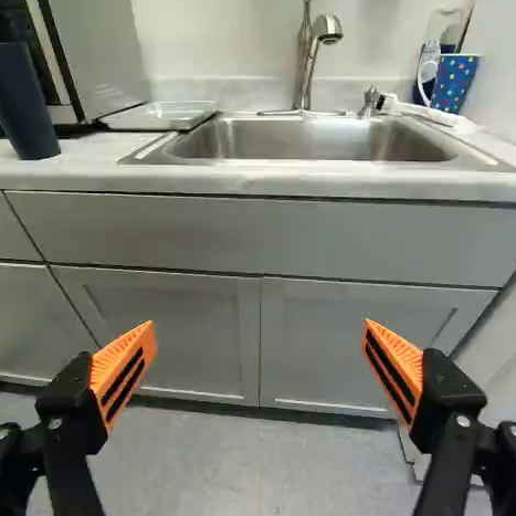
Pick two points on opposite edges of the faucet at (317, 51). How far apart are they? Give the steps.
Real size ≈ 25.0 cm
Edge pixels: (293, 106), (334, 16)
Apparent size = sqrt((334 - 293)^2 + (106 - 16)^2) = 99 px
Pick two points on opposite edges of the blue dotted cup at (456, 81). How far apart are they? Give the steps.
Real size ≈ 8.0 cm
Edge pixels: (436, 75), (469, 85)
Apparent size = sqrt((469 - 436)^2 + (85 - 75)^2) = 34 px
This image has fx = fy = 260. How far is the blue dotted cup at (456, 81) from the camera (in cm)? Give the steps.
Distance = focal length * real size / apparent size = 260 * 8.0 / 34 = 61.2 cm
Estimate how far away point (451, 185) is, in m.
0.371
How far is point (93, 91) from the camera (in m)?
0.579
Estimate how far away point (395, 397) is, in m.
0.138
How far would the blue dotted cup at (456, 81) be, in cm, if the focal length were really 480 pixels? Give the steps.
Distance = focal length * real size / apparent size = 480 * 8.0 / 34 = 112.9 cm
